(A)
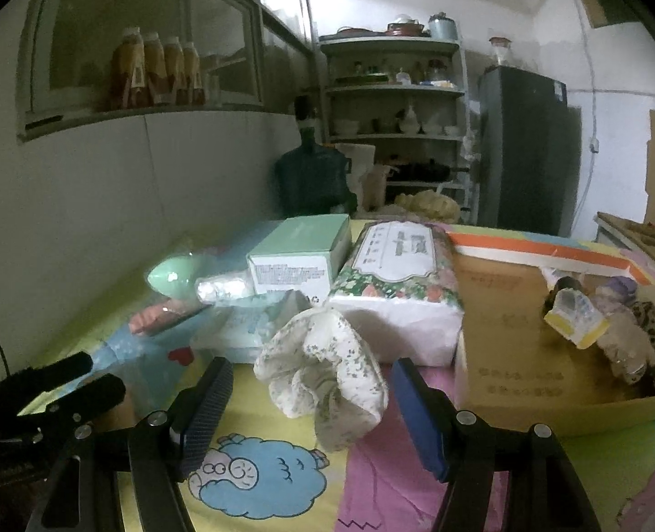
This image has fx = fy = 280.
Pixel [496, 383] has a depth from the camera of 14.6 centimetres.
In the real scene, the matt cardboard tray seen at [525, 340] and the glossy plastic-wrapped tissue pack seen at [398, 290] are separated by 12.5 centimetres, point to point.
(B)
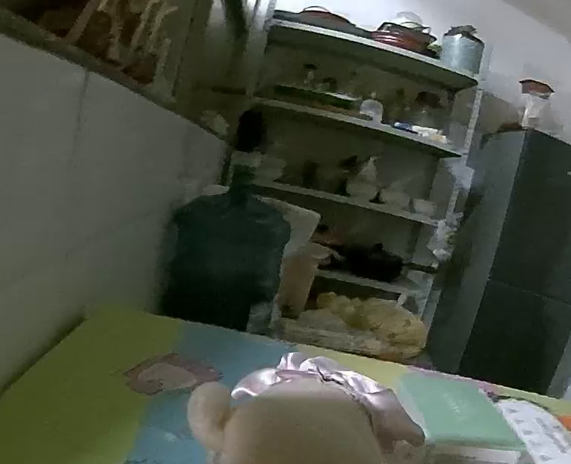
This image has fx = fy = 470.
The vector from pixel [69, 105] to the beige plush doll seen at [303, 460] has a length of 41.1 centimetres.
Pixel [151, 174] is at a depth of 77.1 centimetres.
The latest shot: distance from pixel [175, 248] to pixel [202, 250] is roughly 7.9 centimetres
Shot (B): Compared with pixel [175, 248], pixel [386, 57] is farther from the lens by 101.8 centimetres.
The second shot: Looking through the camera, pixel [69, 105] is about 39.8 centimetres away.
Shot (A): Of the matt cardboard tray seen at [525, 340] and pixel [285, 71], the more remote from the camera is pixel [285, 71].
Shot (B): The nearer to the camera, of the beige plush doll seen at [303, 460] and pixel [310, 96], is the beige plush doll seen at [303, 460].
